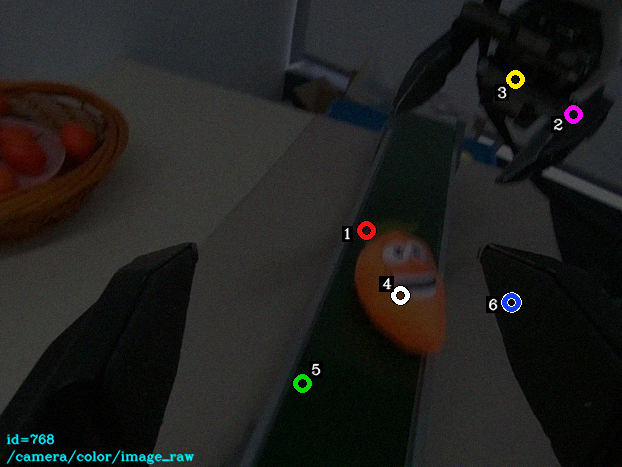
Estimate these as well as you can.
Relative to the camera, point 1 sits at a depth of 14.6 in.
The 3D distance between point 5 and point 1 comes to 6.3 in.
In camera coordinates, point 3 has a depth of 9.0 in.
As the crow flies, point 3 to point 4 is 5.5 in.
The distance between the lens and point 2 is 8.2 in.
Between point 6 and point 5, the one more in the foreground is point 6.
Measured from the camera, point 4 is 10.8 in away.
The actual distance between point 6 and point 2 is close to 6.4 in.
